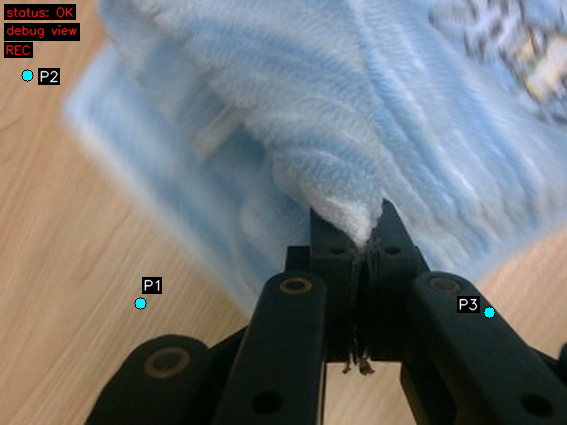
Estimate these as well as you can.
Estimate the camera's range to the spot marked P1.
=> 17.8cm.
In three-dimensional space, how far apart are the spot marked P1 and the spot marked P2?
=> 11.2cm.
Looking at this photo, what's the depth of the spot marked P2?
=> 17.6cm.
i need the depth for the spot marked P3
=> 6.2cm.
